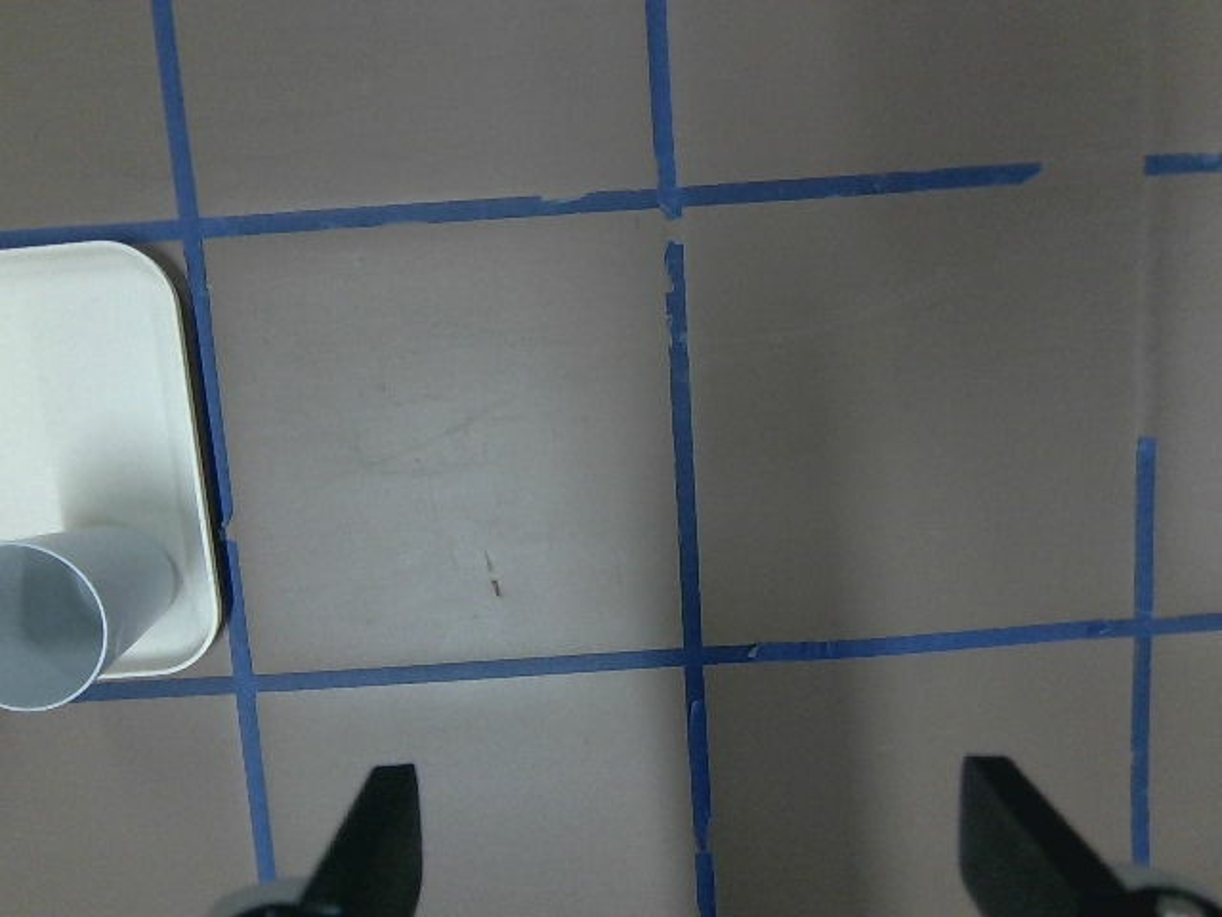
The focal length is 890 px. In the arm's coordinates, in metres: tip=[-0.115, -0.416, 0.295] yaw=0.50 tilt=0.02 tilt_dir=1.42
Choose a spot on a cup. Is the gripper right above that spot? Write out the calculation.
Cup: at (62, 629)
Where the gripper would land: (637, 515)
Gap right in the picture ≈ -0.289 m
Gap up in the picture ≈ -0.046 m
Picture right, in the arm's axes = (cos(yaw), sin(yaw)) = (cos(0.50), sin(0.50)) = (0.878, 0.479)
Picture up, in the arm's axes = (-sin(yaw), cos(yaw)) = (-0.479, 0.878)
Move = gap right * picture right + gap up * picture up = -0.289 * (0.878, 0.479) + (-0.046) * (-0.479, 0.878) = (-0.232, -0.179) m
New position = tip + move = (-0.115, -0.416) + (-0.232, -0.179) = (-0.347, -0.595) m
Distance to move = sqrt((-0.232)^2 + (-0.179)^2) = 0.293 m
Lined up (within 0.02 m)? 0.293 >= 0.02, so no
